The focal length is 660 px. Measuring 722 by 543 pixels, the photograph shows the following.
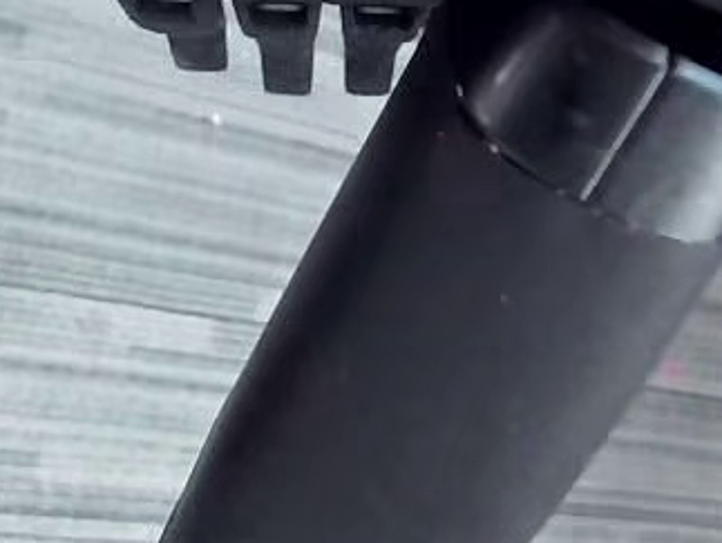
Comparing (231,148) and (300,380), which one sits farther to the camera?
(231,148)

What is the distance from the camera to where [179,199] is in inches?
21.73

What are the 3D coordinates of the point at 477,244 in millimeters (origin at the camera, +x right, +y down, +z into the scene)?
(9, -2, 50)

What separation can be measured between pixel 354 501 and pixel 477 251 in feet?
0.085

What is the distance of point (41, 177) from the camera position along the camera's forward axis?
1.710ft

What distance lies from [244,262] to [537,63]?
0.536 meters

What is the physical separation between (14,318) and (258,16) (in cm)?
48.5

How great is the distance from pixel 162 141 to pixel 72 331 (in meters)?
0.164

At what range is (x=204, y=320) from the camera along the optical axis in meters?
0.562

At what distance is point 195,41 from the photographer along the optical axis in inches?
4.86

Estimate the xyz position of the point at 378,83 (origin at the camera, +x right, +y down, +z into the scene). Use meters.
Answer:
(0.003, -0.038, 0.132)

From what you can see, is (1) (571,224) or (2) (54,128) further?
(2) (54,128)

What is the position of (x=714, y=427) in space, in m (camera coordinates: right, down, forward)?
(0.375, 0.165, 0.720)

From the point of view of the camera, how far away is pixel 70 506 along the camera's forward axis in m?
0.540

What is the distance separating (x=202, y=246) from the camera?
559 millimetres

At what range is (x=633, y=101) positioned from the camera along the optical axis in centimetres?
4.3

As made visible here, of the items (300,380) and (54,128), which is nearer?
(300,380)

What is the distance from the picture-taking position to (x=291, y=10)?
0.340ft

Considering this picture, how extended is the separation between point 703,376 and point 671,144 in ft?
2.500

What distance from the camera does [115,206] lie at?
0.537m

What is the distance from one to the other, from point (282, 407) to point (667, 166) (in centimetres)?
3.7
